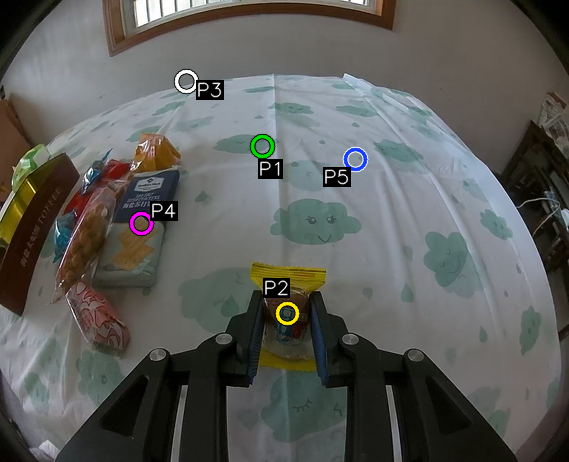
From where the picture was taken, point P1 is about 22.3 centimeters away.
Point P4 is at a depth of 14.3 centimeters.
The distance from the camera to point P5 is 21.3 centimeters.
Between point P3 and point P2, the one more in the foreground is point P2.
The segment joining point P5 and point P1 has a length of 10.2 centimeters.
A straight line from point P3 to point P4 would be 119.8 centimeters long.
